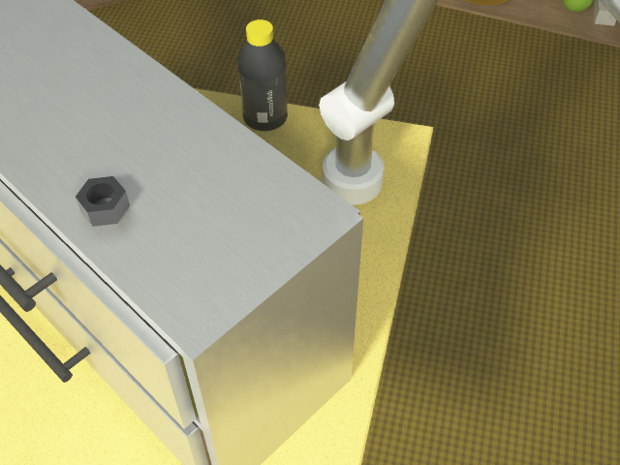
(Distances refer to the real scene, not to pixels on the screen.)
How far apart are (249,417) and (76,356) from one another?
0.185 metres

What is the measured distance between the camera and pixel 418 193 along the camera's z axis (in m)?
0.939

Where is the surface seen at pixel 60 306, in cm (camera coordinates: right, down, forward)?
(-22.1, 6.6, 70.9)

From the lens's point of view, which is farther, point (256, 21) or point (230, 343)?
point (256, 21)

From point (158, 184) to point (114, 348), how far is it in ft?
0.444

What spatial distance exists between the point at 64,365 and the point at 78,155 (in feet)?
0.682

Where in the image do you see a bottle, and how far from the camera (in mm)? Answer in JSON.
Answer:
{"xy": [263, 78], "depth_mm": 932}

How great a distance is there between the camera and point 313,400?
747mm

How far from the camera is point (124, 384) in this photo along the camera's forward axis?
2.301ft

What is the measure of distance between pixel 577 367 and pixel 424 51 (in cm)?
98.9

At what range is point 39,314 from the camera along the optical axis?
840mm

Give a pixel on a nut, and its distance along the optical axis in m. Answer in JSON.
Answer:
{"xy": [101, 192], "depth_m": 0.599}

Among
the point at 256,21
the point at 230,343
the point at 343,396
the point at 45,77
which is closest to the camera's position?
the point at 230,343

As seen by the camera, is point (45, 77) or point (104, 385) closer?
point (45, 77)

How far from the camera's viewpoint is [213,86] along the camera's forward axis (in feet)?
7.057

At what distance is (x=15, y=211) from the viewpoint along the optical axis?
2.021 feet

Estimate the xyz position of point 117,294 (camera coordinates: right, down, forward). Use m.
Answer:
(-0.142, 0.045, 0.593)

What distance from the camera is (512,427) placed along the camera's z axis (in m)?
1.567

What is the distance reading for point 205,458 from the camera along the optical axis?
2.253 feet
